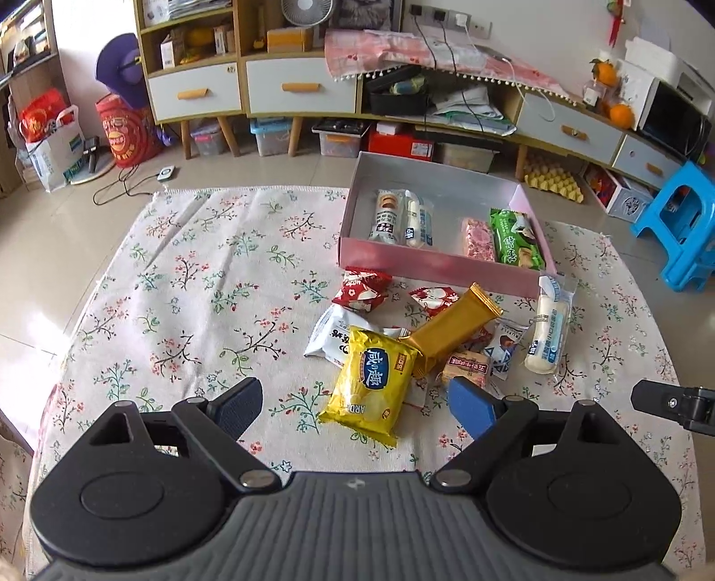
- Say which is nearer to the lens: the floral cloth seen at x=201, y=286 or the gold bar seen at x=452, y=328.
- the gold bar
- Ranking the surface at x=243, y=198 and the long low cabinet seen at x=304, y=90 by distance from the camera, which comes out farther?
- the long low cabinet seen at x=304, y=90
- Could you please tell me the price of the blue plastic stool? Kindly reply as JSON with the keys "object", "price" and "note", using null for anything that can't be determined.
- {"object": "blue plastic stool", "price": null, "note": "The price can't be told from the photo."}
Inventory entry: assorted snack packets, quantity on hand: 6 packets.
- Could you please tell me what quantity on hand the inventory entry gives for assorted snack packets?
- The inventory entry gives a quantity on hand of 6 packets.
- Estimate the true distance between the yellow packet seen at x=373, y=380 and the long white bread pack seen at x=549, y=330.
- roughly 19.3 cm
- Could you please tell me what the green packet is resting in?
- The green packet is resting in the open box with pink sides on the table.
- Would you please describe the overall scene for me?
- The photo looks down on a table covered with a floral cloth, where an open box and a pile of wrapped packets sit in front of a black two-jawed gripper. Behind the table, a low cabinet with pale drawers stands against the wall on a tiled floor, with various items on top of it and beneath it.
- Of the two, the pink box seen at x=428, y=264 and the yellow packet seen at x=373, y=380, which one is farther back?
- the pink box
